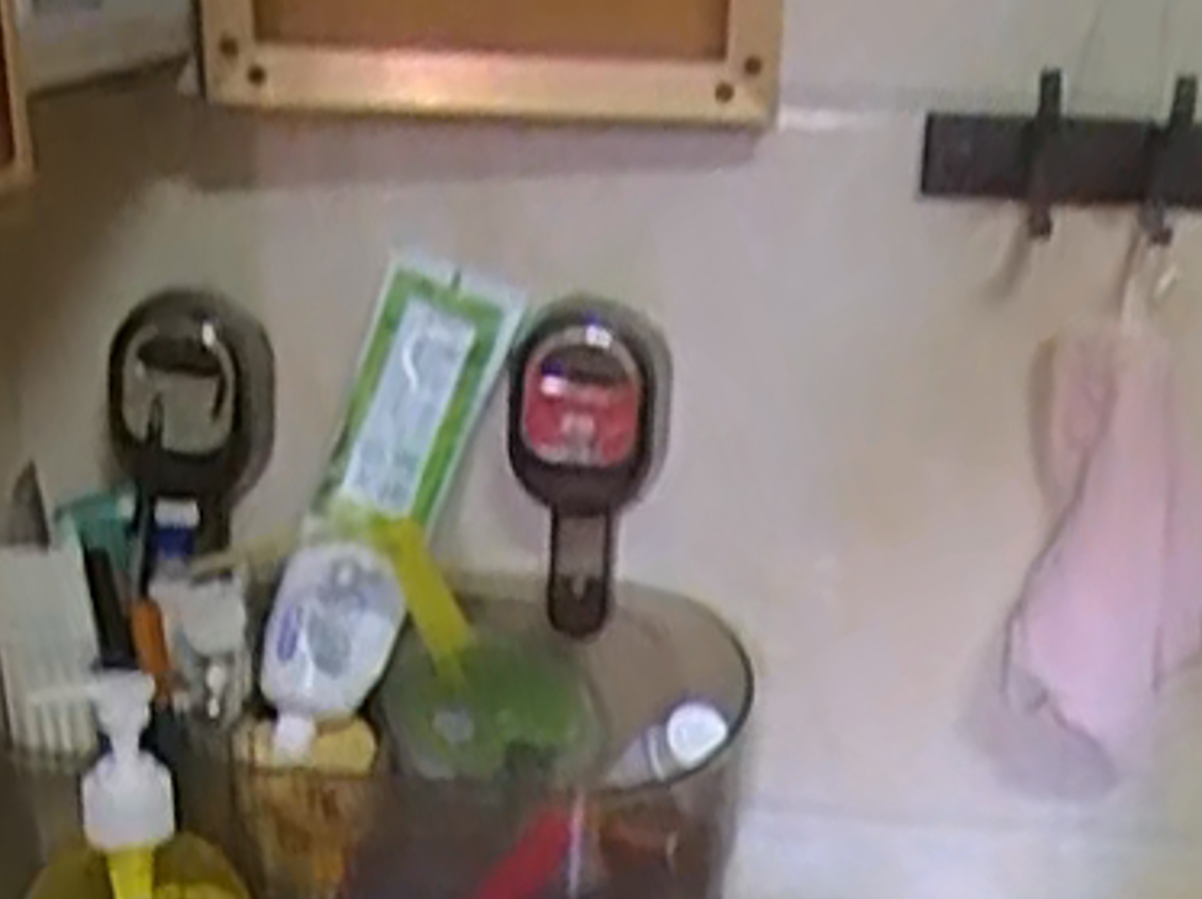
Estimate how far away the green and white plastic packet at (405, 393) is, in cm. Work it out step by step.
Endpoints: (443, 260), (360, 521)
Actual span ≈ 10.8 cm
Span in pixels = sqrt((443 - 360)^2 + (521 - 260)^2) = 274 px
Focal length ≈ 1870 px
Distance from the camera = focal length * actual span / span in pixels = 1870 * 10.8 / 274 = 73.7 cm
